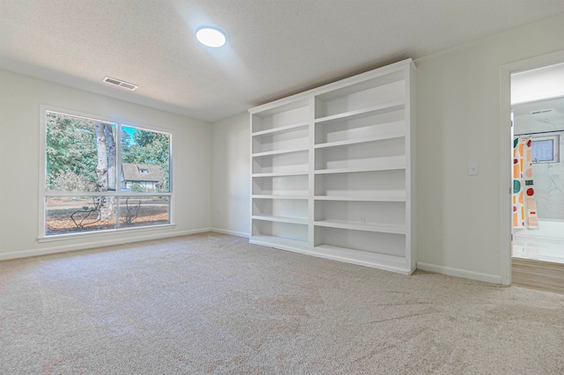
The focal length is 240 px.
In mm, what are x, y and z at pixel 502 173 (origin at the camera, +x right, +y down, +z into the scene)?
(2154, -133, 2383)

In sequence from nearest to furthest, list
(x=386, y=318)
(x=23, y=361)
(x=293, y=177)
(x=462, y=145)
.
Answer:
(x=23, y=361), (x=386, y=318), (x=462, y=145), (x=293, y=177)

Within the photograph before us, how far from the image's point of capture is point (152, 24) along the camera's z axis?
7.42ft

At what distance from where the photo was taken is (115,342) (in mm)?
1454

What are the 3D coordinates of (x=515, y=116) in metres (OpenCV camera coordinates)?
(4.93, -1.50, 5.16)

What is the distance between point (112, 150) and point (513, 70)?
5487mm

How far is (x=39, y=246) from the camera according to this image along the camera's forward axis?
11.3 ft

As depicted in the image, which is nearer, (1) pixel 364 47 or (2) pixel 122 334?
(2) pixel 122 334

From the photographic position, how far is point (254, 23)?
226 cm

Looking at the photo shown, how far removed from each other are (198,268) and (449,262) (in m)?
2.82

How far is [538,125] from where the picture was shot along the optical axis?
5070 millimetres

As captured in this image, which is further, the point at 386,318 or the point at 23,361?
the point at 386,318

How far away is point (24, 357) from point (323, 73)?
365 cm

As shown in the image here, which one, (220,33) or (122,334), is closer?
(122,334)

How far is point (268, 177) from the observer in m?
4.52

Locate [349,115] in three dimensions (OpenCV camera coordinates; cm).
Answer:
(88, -94, 319)

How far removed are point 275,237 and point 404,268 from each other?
2.21 m

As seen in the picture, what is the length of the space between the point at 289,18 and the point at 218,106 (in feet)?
8.78

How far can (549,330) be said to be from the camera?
159 centimetres

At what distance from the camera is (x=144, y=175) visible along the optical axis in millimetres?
4590

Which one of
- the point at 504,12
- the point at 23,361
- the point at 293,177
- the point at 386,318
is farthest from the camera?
the point at 293,177

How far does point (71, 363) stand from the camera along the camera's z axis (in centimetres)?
128

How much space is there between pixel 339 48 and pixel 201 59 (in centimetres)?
159
